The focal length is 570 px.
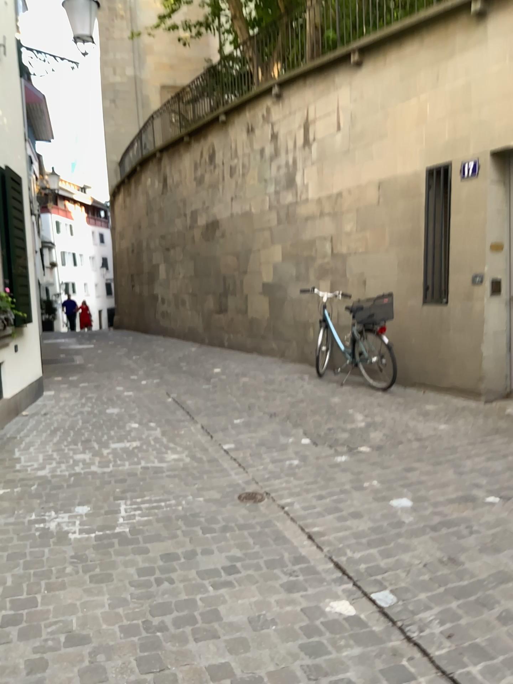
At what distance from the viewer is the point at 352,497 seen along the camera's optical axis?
354 cm

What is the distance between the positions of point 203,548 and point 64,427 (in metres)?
2.52

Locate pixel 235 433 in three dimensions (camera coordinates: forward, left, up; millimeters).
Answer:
(4945, 174, -848)

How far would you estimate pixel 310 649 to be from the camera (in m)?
2.14

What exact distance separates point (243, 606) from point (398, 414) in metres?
2.96

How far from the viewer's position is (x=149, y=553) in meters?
2.80

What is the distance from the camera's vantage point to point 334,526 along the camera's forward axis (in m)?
3.14

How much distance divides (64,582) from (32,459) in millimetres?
1843

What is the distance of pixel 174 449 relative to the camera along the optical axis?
4.59 metres

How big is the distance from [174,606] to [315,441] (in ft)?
7.87

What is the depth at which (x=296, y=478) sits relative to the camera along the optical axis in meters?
3.95

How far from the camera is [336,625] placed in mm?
2229

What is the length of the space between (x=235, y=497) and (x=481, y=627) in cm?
174

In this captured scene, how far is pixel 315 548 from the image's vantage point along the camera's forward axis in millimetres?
2900

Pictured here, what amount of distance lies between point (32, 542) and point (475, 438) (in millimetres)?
3095

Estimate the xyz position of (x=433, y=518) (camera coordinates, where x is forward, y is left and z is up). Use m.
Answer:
(3.17, -0.98, -1.02)

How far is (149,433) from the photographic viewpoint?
4941mm

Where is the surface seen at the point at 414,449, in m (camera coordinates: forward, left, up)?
(4.18, -1.16, -0.83)
